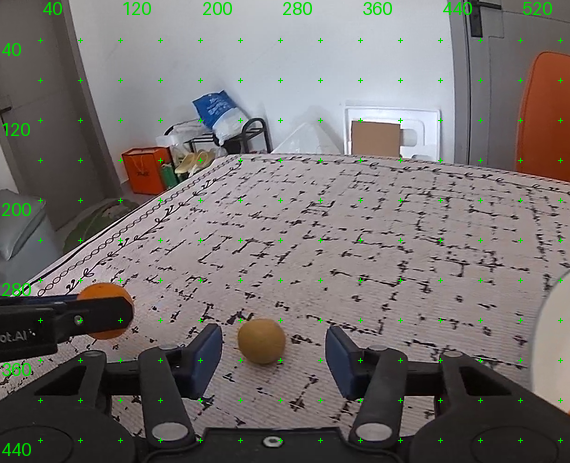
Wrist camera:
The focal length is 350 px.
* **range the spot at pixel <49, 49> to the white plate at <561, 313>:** 2838 millimetres.
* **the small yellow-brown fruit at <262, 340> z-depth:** 179 millimetres.
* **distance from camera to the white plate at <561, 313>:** 136 millimetres.
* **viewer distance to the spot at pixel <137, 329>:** 224 millimetres.
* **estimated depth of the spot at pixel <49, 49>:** 1817 millimetres.
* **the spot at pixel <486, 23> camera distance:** 1060 millimetres.
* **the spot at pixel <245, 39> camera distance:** 1659 millimetres.
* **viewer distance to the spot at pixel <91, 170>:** 2361 millimetres.
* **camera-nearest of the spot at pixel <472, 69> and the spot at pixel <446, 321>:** The spot at pixel <446, 321>.
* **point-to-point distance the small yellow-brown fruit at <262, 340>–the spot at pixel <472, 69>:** 1501 millimetres.
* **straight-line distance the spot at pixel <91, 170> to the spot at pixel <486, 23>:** 2689 millimetres.
